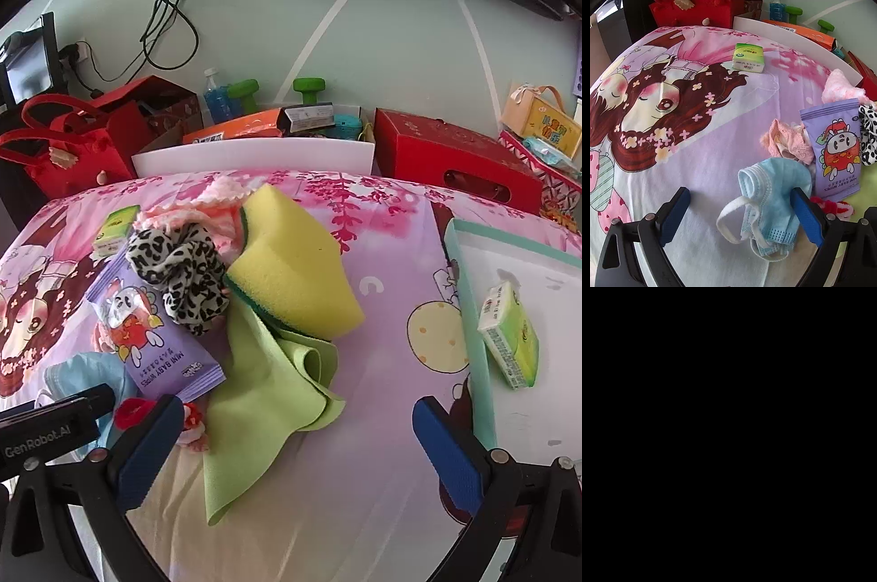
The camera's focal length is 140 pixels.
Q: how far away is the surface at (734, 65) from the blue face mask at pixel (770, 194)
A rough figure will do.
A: It's about 18 cm.
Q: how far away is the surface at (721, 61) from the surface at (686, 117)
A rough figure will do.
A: It's about 12 cm.
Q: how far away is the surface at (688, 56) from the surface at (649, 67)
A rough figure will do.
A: It's about 7 cm.
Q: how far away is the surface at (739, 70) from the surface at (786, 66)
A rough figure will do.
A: It's about 9 cm.
